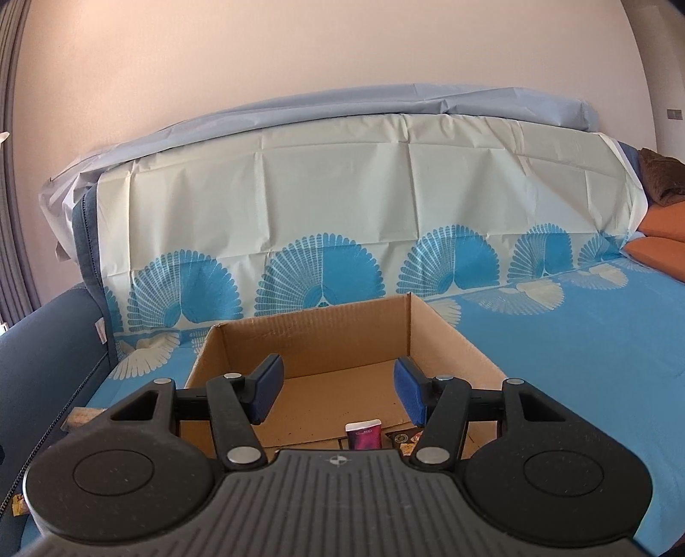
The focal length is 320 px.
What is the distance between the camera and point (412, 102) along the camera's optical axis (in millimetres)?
660

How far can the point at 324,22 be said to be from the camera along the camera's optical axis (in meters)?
0.662

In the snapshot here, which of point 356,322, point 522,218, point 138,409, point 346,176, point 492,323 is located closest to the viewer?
point 138,409

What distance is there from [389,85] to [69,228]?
89.7cm

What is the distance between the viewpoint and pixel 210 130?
0.591 m

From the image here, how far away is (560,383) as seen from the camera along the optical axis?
0.370 metres

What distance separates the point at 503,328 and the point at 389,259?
0.900 ft

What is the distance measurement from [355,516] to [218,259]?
63.4 centimetres

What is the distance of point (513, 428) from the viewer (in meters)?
0.061

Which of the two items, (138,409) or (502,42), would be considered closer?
(138,409)

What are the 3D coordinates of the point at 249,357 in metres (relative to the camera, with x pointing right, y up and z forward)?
(-0.123, -0.097, 0.423)

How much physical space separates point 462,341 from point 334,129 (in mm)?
528

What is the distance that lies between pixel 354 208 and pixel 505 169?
40.7 centimetres

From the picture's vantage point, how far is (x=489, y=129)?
676 mm

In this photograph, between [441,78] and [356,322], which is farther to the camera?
[441,78]

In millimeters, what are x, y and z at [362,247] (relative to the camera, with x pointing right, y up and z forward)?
(49, 83, 657)

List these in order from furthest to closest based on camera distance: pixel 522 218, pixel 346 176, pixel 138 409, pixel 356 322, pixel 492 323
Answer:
pixel 522 218 > pixel 346 176 > pixel 492 323 > pixel 356 322 > pixel 138 409

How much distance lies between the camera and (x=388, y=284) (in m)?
0.677

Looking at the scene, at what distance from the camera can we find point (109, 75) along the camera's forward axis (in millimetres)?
588

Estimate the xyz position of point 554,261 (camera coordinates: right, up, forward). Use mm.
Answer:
(590, 71, 733)

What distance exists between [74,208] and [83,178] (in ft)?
0.252

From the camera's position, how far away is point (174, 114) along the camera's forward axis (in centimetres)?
66.8

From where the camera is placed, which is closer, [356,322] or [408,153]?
[356,322]
